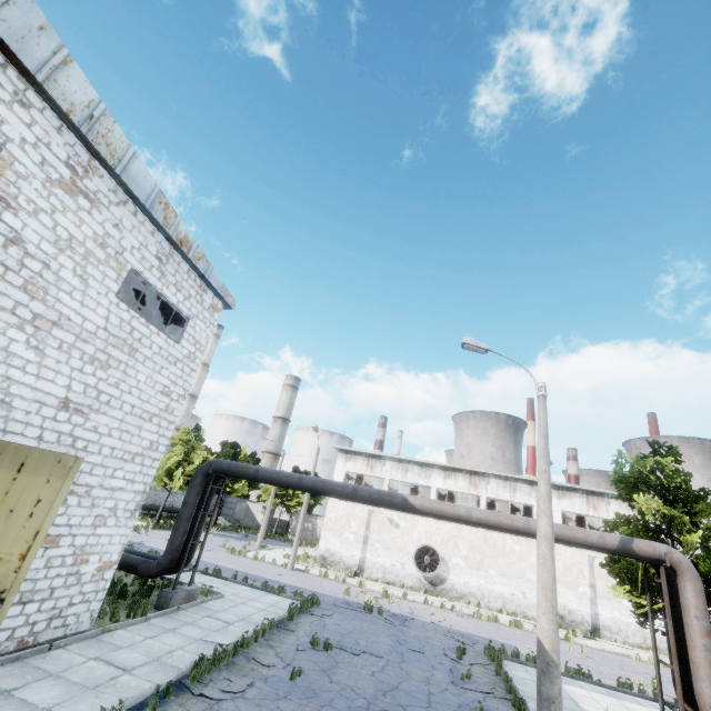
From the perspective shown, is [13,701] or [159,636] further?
[159,636]

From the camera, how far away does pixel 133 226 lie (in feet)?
33.4

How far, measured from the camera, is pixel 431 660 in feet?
44.2

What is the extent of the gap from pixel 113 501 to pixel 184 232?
28.0 feet

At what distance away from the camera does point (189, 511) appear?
555 inches

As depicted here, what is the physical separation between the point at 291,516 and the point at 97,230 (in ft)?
172

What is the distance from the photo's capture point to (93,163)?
8891 millimetres

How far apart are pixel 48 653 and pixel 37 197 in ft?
34.5

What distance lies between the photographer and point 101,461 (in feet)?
32.5

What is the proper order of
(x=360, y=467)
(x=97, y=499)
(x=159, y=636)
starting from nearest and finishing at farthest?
(x=97, y=499) → (x=159, y=636) → (x=360, y=467)

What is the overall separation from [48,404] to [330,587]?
820 inches

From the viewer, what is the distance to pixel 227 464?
574 inches

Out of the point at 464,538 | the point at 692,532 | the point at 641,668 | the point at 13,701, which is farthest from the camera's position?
the point at 464,538

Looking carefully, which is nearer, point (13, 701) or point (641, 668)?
point (13, 701)

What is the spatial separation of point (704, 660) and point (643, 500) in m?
4.53

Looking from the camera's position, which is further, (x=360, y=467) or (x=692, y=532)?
(x=360, y=467)

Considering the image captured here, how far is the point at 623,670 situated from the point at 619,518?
1130 centimetres

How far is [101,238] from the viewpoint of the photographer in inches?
365

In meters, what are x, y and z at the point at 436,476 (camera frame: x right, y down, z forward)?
(7.07, 10.57, 31.19)

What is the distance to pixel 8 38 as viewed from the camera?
6789 mm

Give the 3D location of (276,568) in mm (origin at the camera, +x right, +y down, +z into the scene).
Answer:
(-5687, 15232, 25453)

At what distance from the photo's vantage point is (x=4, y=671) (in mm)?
7379

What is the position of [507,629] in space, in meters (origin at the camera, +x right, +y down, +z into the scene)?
(9.26, 16.72, 21.70)
